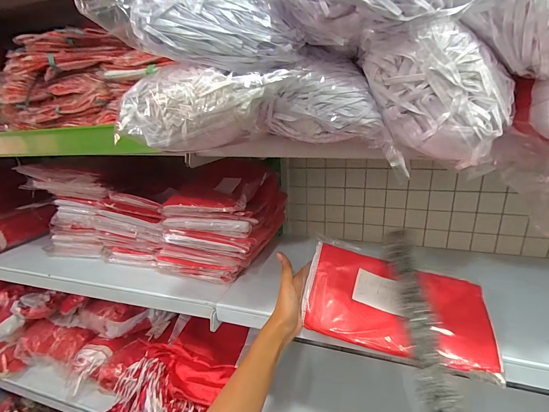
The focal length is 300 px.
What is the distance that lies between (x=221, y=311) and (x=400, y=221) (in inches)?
19.20

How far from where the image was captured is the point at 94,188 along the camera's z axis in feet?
2.201

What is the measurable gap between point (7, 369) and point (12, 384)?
0.047 meters

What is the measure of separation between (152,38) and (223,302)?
42.9 centimetres

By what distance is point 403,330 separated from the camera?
1.418 feet

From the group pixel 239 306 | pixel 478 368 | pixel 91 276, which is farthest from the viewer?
pixel 91 276

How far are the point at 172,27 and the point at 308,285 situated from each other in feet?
1.274

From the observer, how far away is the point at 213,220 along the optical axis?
1.835 feet

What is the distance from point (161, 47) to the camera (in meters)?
0.261

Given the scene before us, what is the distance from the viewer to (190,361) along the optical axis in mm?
677

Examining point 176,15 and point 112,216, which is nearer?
point 176,15

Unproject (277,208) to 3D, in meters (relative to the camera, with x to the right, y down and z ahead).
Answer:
(0.007, 0.006, 0.689)

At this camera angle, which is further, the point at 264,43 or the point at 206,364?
the point at 206,364

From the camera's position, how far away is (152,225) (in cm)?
61.1

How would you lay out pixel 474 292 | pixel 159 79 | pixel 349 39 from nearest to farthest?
pixel 349 39 → pixel 159 79 → pixel 474 292

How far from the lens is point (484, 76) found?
0.234m

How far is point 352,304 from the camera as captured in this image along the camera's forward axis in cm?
46.4

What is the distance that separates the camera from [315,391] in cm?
77.1

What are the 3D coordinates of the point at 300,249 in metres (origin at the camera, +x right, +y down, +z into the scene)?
(0.062, 0.102, 0.702)

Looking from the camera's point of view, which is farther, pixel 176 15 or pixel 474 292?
pixel 474 292

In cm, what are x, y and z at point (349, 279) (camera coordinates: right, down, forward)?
(12.1, 12.0, 48.2)

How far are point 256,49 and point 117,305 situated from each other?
2.518 ft

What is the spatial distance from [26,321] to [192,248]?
701 mm
